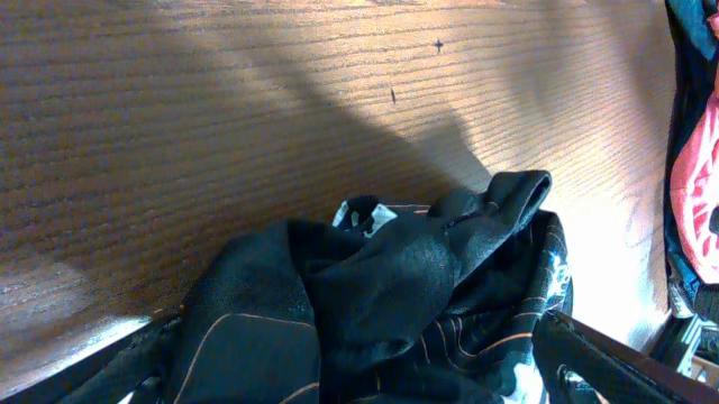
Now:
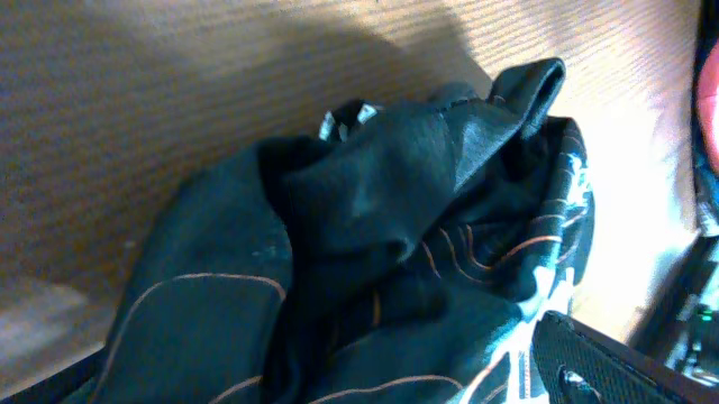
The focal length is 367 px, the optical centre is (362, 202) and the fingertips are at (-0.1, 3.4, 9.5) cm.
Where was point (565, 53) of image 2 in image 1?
[553, 147]
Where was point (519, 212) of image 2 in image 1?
[503, 301]
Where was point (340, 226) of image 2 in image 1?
[354, 322]
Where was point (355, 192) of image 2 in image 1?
[368, 296]
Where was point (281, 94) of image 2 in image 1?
[304, 181]
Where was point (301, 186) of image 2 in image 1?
[323, 283]
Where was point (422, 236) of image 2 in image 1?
[421, 332]
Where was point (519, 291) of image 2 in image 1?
[501, 385]
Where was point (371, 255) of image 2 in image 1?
[378, 346]
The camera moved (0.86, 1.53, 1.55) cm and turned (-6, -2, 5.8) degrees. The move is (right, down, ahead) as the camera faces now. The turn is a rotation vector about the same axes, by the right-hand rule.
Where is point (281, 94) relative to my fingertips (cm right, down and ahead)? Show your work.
In image 1: (304, 181)
Lens distortion: small
With the camera's turn undone = (304, 181) rotated by (6, 2, -5.8) degrees = (313, 148)
Disparity in y = 148 − 94 = 54 px
Pixels from centre = 148 − 202 = -54 px
Depth = (focal length × move down − pixels from centre × move ahead) / disparity = (367 × 1.53 − (-54) × 1.55) / 54 = (561.51 − (-83.7)) / 54 = 645.21 / 54 = 11.9 cm
Right of the camera = (x − centre x) × depth / focal length = (281 − 362) × 11.9 / 367 = -2.6 cm
Down from the camera = (y − centre y) × depth / focal length = (94 − 202) × 11.9 / 367 = -3.5 cm
From the fingertips = (right, down, depth) − fingertips = (-2.6, -3.5, 11.9) − (-0.1, 3.4, 9.5) = (-2.5, -6.9, 2.4) cm
Would the fingertips close on that exact spot? no
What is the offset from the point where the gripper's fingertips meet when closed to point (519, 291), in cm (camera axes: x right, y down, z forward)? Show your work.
In image 1: (501, 385)
Lens distortion: small
With the camera's turn undone = (501, 385) rotated by (6, 2, -5.8) degrees = (525, 327)
Disparity in y = 327 − 291 = 36 px
Pixels from centre = 327 − 202 = 125 px
Depth = (focal length × move down − pixels from centre × move ahead) / disparity = (367 × 1.53 − 125 × 1.55) / 36 = (561.51 − 193.75) / 36 = 367.76 / 36 = 10.2 cm
Right of the camera = (x − centre x) × depth / focal length = (519 − 362) × 10.2 / 367 = 4.4 cm
Down from the camera = (y − centre y) × depth / focal length = (291 − 202) × 10.2 / 367 = 2.5 cm
From the fingertips = (right, down, depth) − fingertips = (4.4, 2.5, 10.2) − (-0.1, 3.4, 9.5) = (4.5, -0.9, 0.7) cm
Would the fingertips close on that exact spot? maybe
